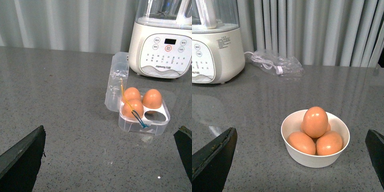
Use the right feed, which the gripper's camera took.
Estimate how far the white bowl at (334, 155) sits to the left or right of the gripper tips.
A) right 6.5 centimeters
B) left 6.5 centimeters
A) right 6.5 centimeters
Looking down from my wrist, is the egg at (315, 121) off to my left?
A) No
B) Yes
A) No
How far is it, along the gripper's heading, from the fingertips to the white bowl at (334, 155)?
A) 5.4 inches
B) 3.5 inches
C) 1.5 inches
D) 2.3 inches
B) 3.5 inches
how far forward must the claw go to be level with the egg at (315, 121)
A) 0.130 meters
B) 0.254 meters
A) 0.130 meters
